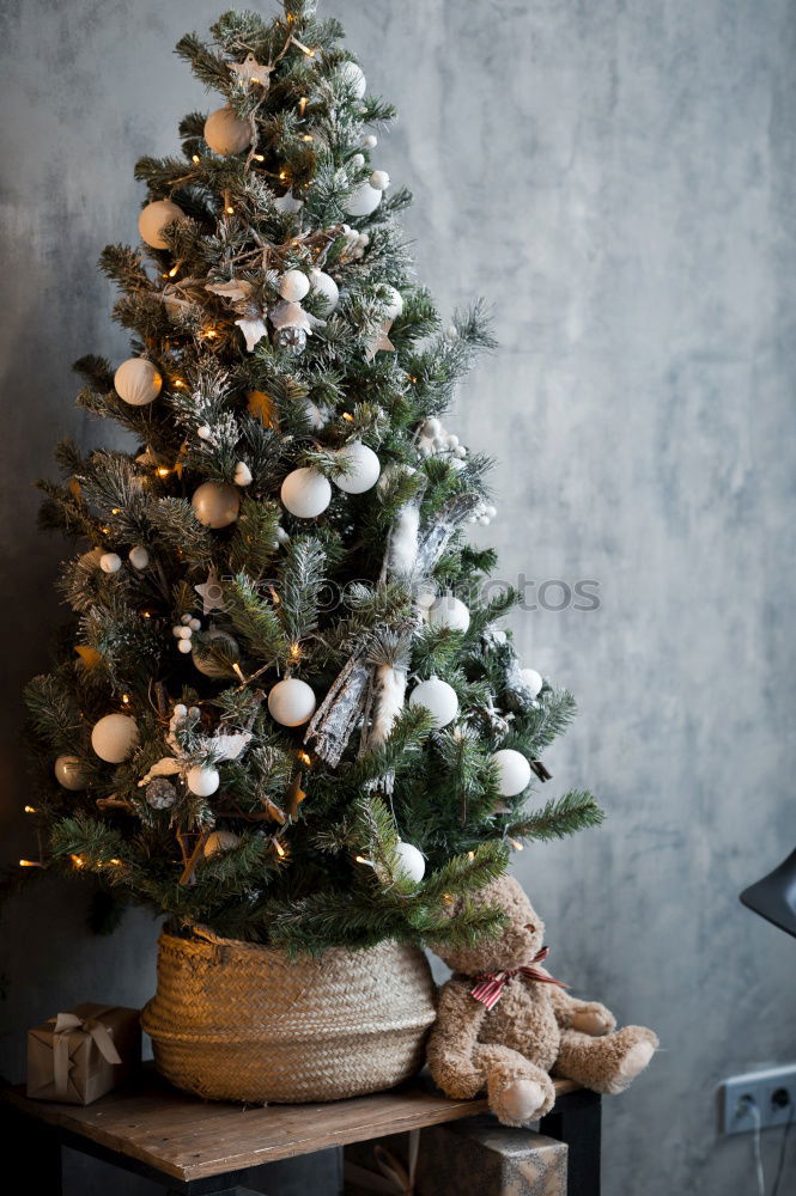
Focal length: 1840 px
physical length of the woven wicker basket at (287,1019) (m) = 0.355
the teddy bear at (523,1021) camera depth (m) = 2.358
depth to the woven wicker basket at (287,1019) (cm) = 221.6
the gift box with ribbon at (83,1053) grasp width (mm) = 112
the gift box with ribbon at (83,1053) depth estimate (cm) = 227.3
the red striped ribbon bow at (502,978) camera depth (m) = 2.367
